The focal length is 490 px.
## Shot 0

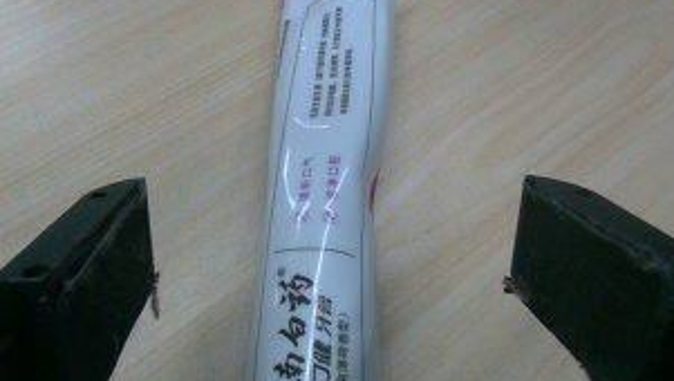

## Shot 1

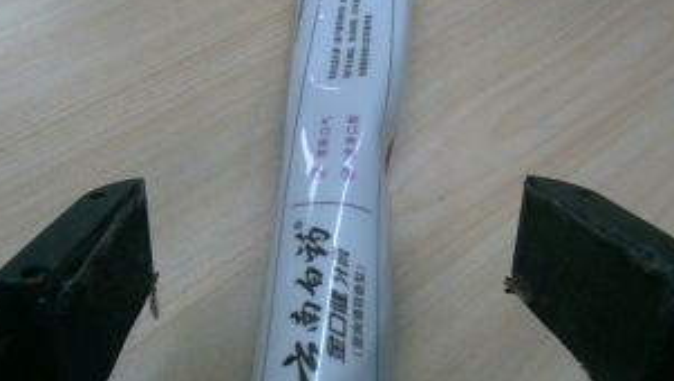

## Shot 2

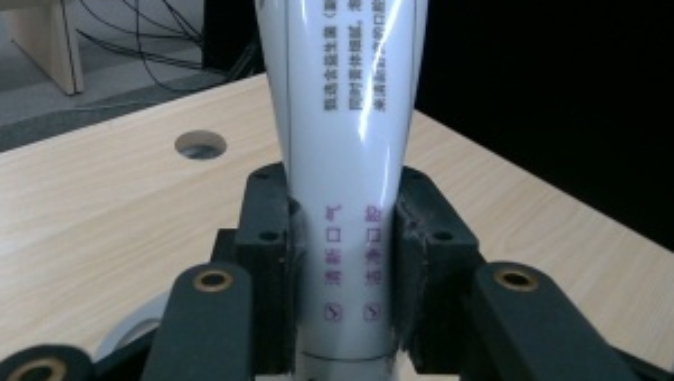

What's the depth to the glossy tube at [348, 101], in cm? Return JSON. {"result_cm": 8.7}
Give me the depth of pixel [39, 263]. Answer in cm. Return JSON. {"result_cm": 32.0}
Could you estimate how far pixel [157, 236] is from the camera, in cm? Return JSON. {"result_cm": 36.0}
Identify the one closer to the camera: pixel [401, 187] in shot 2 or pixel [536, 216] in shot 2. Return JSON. {"result": "pixel [401, 187] in shot 2"}
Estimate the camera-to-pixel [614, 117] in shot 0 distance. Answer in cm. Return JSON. {"result_cm": 17.7}
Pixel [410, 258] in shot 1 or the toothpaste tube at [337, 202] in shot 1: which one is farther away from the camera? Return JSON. {"result": "pixel [410, 258] in shot 1"}
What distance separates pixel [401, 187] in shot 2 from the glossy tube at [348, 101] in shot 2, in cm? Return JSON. {"result_cm": 2.0}
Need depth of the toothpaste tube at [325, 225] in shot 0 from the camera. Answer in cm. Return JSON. {"result_cm": 11.2}
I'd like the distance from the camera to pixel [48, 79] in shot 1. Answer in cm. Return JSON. {"result_cm": 14.8}
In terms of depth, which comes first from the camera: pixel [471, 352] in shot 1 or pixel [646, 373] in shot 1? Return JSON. {"result": "pixel [646, 373] in shot 1"}
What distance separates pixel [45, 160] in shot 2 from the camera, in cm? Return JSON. {"result_cm": 39.8}
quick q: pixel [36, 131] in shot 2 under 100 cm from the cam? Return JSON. {"result": false}
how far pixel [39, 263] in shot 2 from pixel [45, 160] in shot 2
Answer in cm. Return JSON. {"result_cm": 12.0}
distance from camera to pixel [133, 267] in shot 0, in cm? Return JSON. {"result_cm": 8.4}
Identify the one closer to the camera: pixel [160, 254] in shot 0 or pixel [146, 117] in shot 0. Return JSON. {"result": "pixel [160, 254] in shot 0"}
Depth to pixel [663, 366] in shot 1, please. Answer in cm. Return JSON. {"result_cm": 7.0}
